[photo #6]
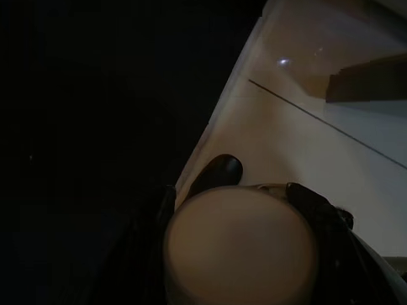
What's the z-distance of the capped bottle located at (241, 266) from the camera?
Approx. 2.9 in.
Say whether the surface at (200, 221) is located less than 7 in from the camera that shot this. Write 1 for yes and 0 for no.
1
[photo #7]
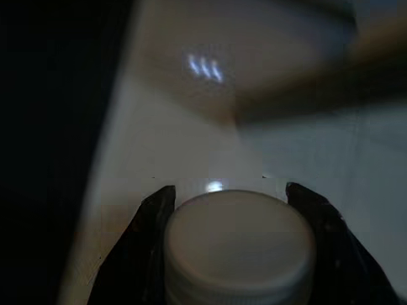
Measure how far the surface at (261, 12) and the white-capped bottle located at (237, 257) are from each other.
Approx. 31.5 in.
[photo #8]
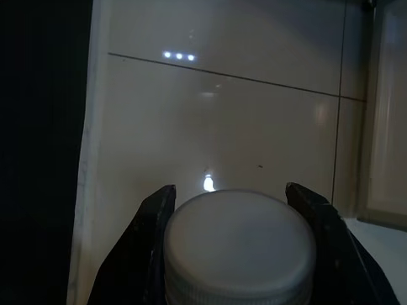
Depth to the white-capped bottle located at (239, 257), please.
Approx. 2.7 in.
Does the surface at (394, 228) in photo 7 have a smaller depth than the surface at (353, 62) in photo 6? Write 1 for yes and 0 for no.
0
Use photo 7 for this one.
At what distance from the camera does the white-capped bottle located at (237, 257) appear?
Approx. 2.8 in.
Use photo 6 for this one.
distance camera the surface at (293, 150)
Approx. 26.8 in.
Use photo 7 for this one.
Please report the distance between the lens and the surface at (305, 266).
Approx. 2.7 in.
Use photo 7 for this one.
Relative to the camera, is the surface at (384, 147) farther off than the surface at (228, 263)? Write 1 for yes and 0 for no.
1
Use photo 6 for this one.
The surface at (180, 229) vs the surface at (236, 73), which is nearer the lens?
The surface at (180, 229).
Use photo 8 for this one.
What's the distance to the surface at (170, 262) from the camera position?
Approx. 2.7 in.
